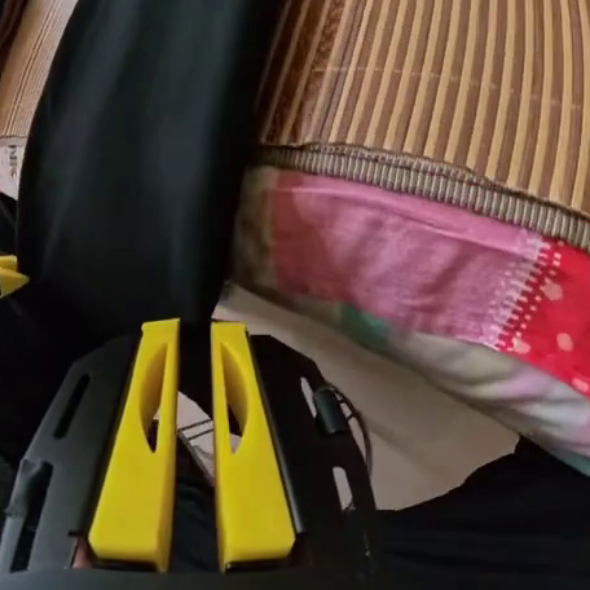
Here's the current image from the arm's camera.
In this image, the depth of the surface at (14, 34) is roughly 402 mm.
By my estimate, the surface at (43, 36) is 323 mm from the camera.
Given the surface at (475, 92) and the surface at (268, 286), the farther one from the lens is the surface at (268, 286).
In this image, the depth of the surface at (343, 161) is roughly 152 mm.
